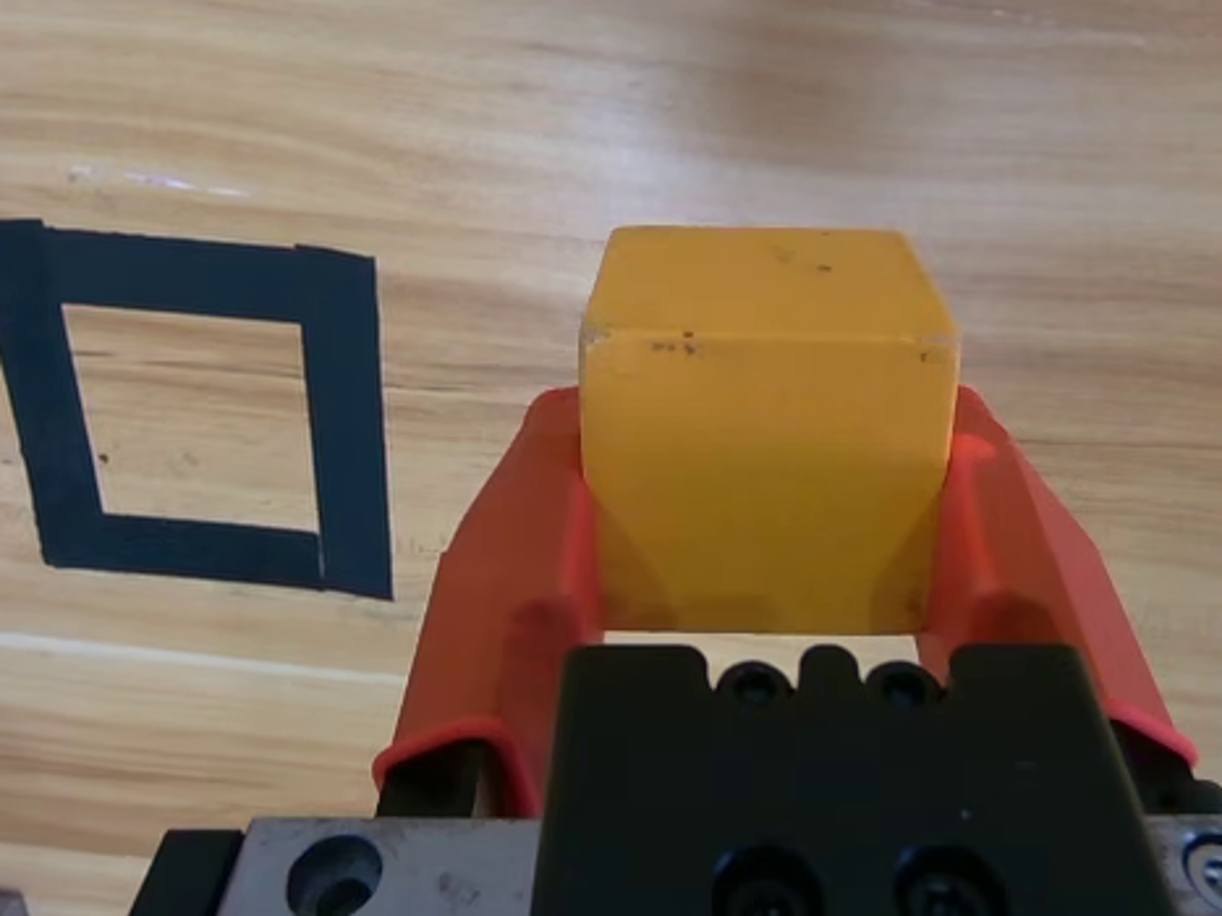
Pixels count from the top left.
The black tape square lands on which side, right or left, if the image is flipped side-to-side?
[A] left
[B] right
[B] right
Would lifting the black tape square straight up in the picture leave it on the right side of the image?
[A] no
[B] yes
[A] no
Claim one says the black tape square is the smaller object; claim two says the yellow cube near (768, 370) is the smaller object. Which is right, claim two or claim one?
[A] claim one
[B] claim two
[B] claim two
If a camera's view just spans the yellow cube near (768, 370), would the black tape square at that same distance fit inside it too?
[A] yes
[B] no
[B] no
